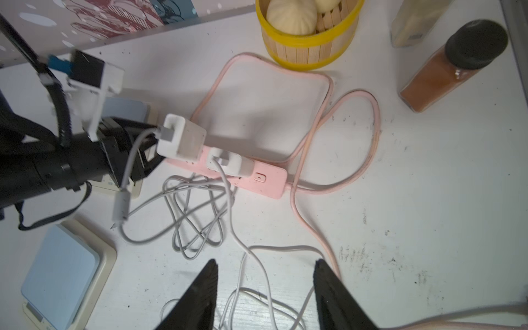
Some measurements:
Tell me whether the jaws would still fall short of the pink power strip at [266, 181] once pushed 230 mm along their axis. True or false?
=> False
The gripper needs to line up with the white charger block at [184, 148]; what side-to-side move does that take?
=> 110 mm to the left
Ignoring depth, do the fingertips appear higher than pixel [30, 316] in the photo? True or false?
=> True
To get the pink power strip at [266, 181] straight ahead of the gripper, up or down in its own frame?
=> Down
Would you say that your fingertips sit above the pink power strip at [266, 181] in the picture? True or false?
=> False
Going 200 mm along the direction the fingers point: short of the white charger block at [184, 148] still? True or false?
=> False
